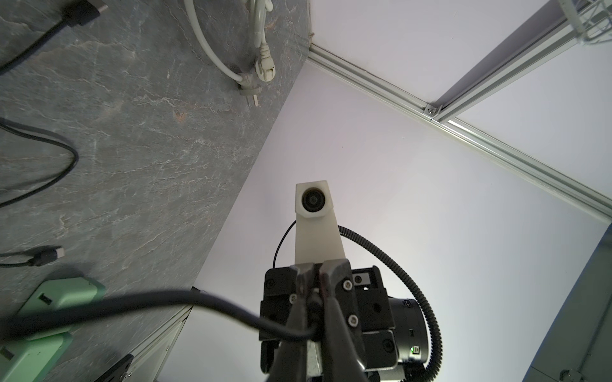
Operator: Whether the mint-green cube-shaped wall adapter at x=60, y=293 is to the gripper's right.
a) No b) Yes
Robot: a
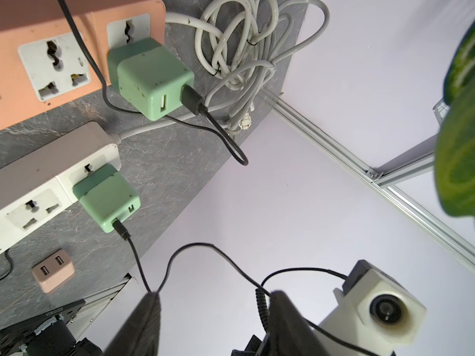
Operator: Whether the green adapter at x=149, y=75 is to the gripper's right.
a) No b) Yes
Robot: a
